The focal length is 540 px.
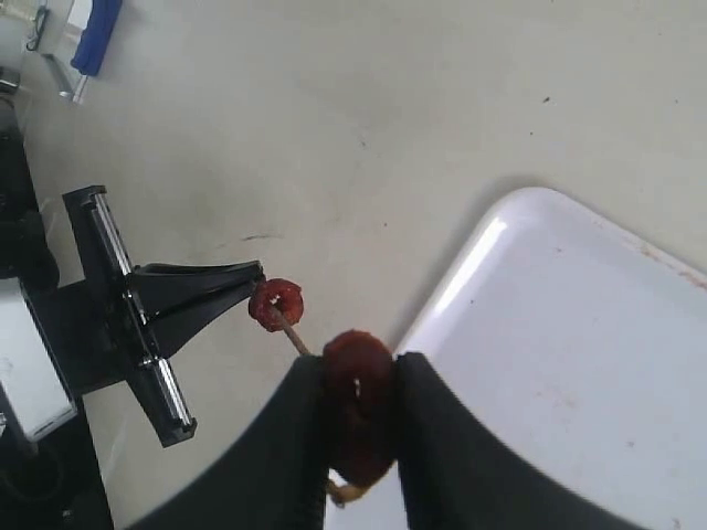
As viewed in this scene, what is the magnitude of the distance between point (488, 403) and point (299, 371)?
0.664 feet

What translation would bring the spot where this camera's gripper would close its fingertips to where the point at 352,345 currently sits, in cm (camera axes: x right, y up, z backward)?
(-0.1, 1.2, 0.6)

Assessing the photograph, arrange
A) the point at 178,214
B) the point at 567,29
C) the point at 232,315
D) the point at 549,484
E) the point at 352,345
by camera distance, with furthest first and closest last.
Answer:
1. the point at 178,214
2. the point at 232,315
3. the point at 567,29
4. the point at 352,345
5. the point at 549,484

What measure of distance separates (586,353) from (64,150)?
1086 millimetres

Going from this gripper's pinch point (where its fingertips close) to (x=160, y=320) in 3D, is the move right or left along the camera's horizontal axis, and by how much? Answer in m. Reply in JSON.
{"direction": "left", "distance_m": 0.101}

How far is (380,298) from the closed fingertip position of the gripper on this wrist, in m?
0.239

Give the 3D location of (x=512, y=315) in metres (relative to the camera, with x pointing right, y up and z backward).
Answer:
(0.084, -0.038, -0.284)

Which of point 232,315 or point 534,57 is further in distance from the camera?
point 232,315

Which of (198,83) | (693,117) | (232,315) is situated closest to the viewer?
(693,117)

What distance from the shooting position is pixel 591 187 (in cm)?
27.1

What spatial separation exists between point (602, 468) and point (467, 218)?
0.146 meters

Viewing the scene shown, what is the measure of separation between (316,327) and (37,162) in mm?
1108

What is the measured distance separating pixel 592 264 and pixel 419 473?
7.95 inches

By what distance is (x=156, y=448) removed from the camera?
533mm

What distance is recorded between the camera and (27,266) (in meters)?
0.989

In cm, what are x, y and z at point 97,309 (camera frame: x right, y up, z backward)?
(-13.4, -3.5, -29.0)

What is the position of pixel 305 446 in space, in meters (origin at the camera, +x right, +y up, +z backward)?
(-0.007, -0.031, -0.083)

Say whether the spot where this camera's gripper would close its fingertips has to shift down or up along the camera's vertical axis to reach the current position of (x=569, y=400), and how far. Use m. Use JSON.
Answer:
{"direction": "down", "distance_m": 0.039}

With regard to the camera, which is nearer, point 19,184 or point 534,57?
point 534,57

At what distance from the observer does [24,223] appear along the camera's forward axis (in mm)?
1049

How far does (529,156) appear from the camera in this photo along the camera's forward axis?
0.301 m

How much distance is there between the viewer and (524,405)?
26.9 centimetres

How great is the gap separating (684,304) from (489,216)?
0.102m

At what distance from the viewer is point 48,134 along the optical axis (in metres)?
1.220

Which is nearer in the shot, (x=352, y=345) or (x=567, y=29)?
(x=352, y=345)

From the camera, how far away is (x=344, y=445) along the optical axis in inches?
4.18

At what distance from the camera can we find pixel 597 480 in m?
0.238
